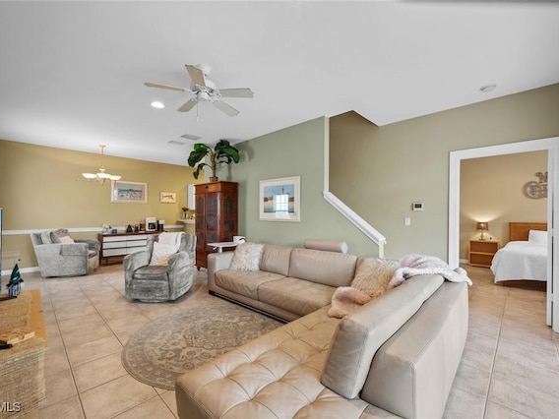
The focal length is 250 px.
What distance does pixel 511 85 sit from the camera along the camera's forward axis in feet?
9.54

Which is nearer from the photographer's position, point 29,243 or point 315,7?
point 315,7

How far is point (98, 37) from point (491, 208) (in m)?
7.89

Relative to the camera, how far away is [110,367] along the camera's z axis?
6.67ft

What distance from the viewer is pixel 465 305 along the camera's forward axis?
84.7 inches

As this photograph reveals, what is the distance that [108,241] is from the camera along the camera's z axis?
5.83m

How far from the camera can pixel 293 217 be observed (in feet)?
13.6

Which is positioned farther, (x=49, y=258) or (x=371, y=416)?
(x=49, y=258)

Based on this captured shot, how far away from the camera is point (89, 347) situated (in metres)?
2.31

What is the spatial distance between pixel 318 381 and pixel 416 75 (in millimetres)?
2857

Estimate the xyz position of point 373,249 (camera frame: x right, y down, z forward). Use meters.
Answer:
(1.18, 0.51, 3.30)

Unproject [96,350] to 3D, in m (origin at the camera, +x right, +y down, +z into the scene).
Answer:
(-1.69, 1.30, 2.27)

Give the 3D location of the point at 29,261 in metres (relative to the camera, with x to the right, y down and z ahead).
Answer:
(-5.28, 1.09, 5.11)

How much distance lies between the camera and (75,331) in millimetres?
2601

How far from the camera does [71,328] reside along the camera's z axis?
269 cm

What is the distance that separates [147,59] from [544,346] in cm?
461

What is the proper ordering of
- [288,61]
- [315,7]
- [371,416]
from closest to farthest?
[371,416]
[315,7]
[288,61]

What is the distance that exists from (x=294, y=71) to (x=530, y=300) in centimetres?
450

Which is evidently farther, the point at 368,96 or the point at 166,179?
the point at 166,179

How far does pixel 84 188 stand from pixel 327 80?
239 inches

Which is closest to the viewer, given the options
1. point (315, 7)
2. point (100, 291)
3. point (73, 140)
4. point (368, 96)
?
point (315, 7)

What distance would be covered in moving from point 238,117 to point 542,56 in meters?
3.29

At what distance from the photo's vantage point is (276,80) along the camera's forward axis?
272cm
